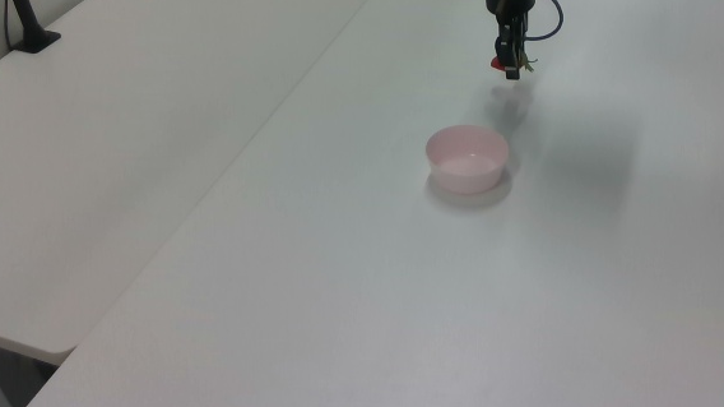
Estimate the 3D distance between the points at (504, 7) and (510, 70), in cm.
12.1
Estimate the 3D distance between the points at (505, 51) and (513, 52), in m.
0.01
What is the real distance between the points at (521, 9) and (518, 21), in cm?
3.9
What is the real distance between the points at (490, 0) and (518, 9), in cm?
4.4
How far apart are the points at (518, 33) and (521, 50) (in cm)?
7.8
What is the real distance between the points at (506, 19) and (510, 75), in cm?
11.1
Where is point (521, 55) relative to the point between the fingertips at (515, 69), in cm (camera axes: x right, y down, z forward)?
1.1, -2.3, 0.4
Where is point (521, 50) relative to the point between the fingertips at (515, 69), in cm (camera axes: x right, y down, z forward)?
1.0, -3.1, -0.3
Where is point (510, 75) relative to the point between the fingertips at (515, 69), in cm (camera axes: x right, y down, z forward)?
-1.3, 1.2, -2.9
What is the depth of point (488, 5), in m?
1.17
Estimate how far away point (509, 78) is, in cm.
123.7
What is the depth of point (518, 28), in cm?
118.4
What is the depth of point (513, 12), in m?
1.15
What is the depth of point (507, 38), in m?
1.16
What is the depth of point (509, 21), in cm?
115.9
